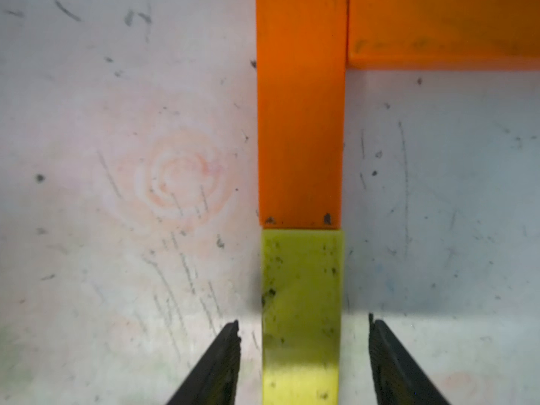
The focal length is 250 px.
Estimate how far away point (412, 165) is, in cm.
9.7
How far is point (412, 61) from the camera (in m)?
0.082
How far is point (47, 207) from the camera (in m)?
0.103
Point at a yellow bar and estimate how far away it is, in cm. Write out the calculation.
Pixel: (301, 285)
Edges: (262, 316), (341, 316)
Size in pixels = 341 - 262 = 79 px
Real size: about 2.8 cm
Distance from the camera = focal length * real size / size in pixels = 250 * 2.8 / 79 = 8.9 cm
